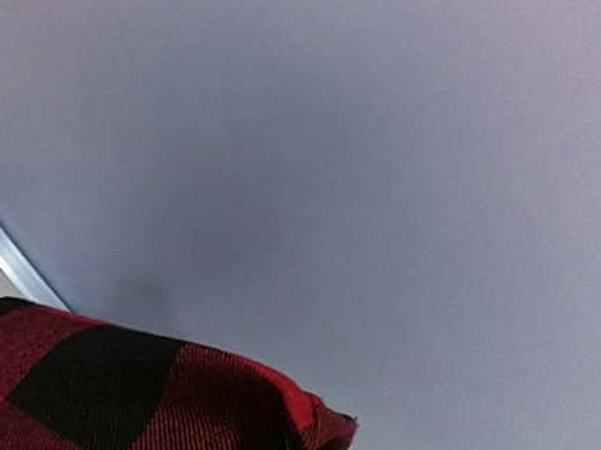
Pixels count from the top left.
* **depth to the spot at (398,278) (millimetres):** 241
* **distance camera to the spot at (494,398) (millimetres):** 265
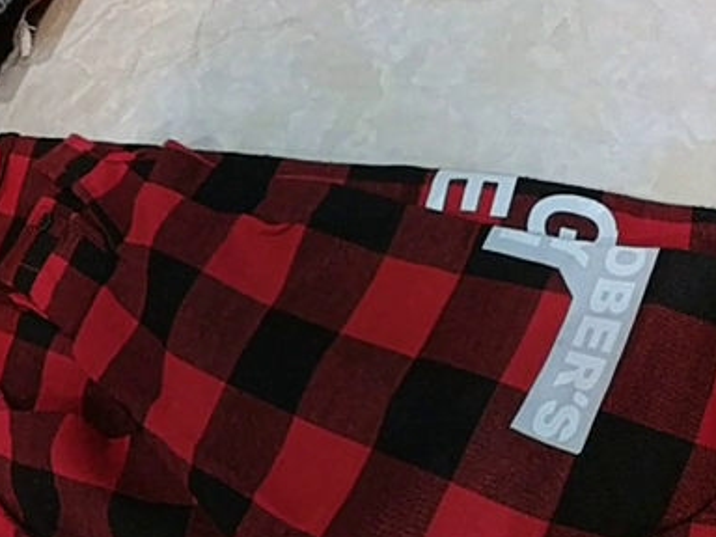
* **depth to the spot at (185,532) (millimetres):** 252
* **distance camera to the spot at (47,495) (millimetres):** 272
